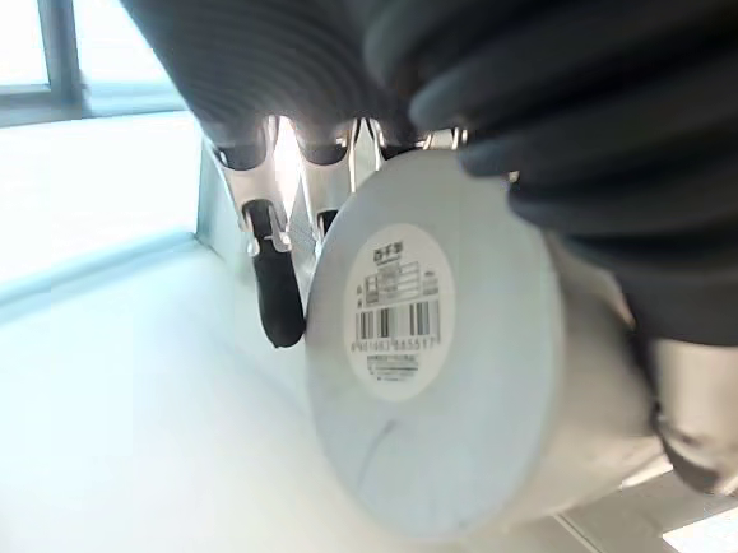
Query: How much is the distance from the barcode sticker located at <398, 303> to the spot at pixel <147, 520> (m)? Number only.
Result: 1.60
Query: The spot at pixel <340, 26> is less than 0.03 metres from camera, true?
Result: No
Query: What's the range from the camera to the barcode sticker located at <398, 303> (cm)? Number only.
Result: 10
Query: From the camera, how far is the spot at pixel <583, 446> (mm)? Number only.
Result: 65
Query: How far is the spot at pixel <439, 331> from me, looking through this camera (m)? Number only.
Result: 0.09
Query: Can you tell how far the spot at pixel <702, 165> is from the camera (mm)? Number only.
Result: 45
